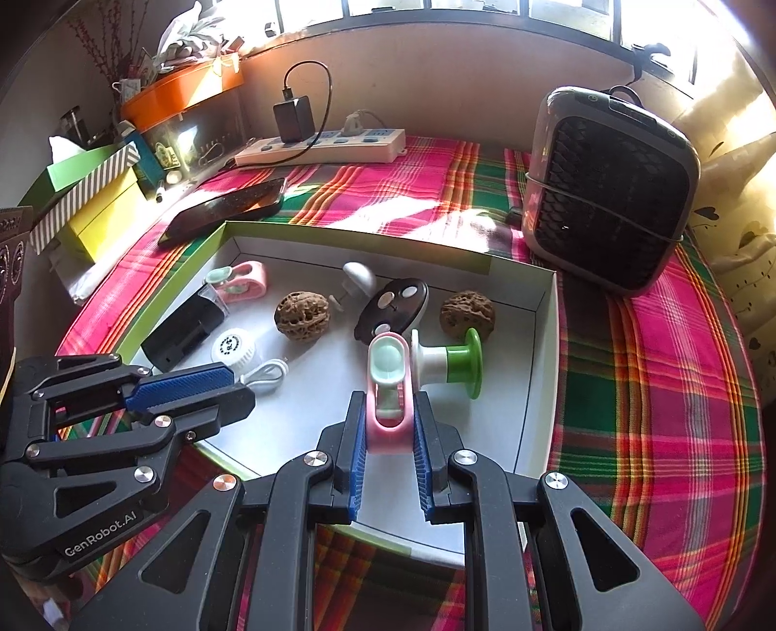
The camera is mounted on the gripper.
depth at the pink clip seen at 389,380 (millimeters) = 113
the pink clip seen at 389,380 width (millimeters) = 17
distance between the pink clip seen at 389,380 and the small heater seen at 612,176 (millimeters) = 169
